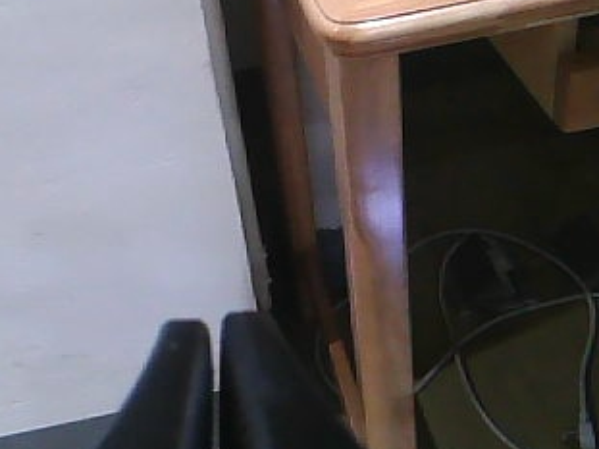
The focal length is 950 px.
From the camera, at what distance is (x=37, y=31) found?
82.4 cm

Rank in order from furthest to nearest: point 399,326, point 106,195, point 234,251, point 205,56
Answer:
point 234,251, point 106,195, point 205,56, point 399,326

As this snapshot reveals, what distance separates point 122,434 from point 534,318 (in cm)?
134.6

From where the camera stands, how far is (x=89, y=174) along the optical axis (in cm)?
93.2

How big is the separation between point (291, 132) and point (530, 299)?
450 mm

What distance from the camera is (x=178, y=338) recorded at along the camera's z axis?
0.11 m

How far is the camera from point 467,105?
69.49 inches

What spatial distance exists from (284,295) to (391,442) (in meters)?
0.53

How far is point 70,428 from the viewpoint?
1.15 metres

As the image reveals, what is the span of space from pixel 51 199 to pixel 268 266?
436 mm

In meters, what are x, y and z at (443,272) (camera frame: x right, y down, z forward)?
(0.215, 0.070, 1.467)

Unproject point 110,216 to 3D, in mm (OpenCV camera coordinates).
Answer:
(-193, -7, 971)

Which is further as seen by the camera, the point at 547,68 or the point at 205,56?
the point at 205,56

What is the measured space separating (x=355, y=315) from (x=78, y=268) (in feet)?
1.23

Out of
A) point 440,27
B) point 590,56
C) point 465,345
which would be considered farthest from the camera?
point 465,345

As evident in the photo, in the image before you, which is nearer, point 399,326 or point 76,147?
point 399,326

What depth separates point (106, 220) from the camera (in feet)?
3.19

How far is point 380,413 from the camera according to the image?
809mm

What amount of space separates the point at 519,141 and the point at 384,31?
1.17 meters

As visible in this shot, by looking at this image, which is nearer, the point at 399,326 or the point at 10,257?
the point at 399,326

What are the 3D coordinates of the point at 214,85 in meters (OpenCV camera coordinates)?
(-0.080, -0.132, 0.899)

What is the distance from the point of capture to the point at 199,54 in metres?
0.87

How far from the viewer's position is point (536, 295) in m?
1.42
